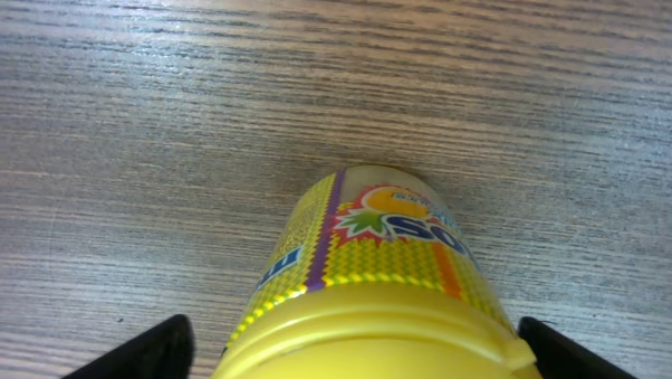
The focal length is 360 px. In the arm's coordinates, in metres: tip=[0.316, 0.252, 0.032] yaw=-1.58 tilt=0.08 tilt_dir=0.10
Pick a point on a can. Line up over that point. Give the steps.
Can: at (373, 324)
Spot straight below the gripper: (355, 253)
Error right in the image ~ 0.004 m
Error up in the image ~ 0.027 m, ignoring height (the point only appears below the landing spot because of the viewpoint)
Image right, in the arm's axes = (cos(yaw), sin(yaw)) = (cos(-1.58), sin(-1.58)) = (-0.009, -1.000)
Image up, in the arm's axes = (-sin(yaw), cos(yaw)) = (1.000, -0.009)
Move = error right * image right + error up * image up = 0.004 * (-0.009, -1.000) + 0.027 * (1.000, -0.009) = (0.027, -0.004) m
Goal = tip + move = (0.316, 0.252) + (0.027, -0.004) = (0.343, 0.248) m
Distance to move = sqrt(0.027**2 + (-0.004)**2) = 0.027 m
Already lined up (within 0.02 m)? 0.027 >= 0.02, so no
